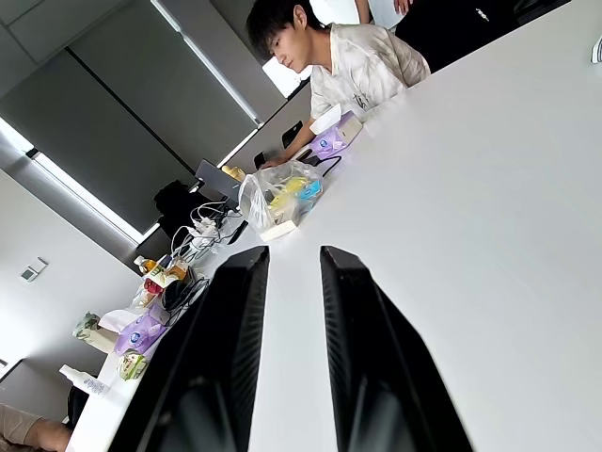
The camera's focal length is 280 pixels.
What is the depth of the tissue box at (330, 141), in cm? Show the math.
Real size: about 15.0 cm
Endpoints: (315, 154), (358, 120)
Apparent size = sqrt((358 - 315)^2 + (154 - 120)^2) = 55 px
Depth = focal length * real size / apparent size = 280 * 15.0 / 55 = 76.4 cm
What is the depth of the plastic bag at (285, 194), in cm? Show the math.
Real size: about 18.6 cm
Endpoints: (240, 208), (321, 183)
Apparent size = sqrt((321 - 240)^2 + (208 - 183)^2) = 85 px
Depth = focal length * real size / apparent size = 280 * 18.6 / 85 = 61.3 cm
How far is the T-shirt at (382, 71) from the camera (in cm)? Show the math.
Real size: about 37.9 cm
Endpoints: (312, 71), (429, 71)
Apparent size = 429 - 312 = 117 px
Depth = focal length * real size / apparent size = 280 * 37.9 / 117 = 90.7 cm
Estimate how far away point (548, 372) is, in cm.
15.3
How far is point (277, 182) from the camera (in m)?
0.644
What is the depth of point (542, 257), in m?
0.201
